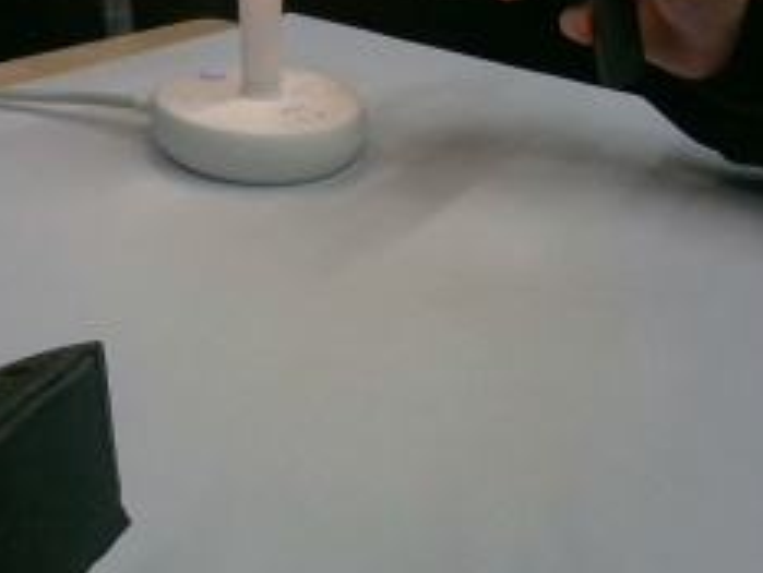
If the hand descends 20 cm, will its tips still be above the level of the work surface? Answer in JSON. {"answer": false}
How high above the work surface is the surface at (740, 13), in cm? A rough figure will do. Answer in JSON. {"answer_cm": 10}
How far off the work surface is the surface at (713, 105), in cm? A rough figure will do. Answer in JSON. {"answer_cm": 5}
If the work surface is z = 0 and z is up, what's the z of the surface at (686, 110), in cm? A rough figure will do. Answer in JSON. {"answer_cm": 5}
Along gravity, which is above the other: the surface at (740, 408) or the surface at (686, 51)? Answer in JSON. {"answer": "surface at (686, 51)"}
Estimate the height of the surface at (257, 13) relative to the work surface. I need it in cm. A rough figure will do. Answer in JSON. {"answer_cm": 7}
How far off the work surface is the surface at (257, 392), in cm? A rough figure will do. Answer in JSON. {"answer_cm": 0}
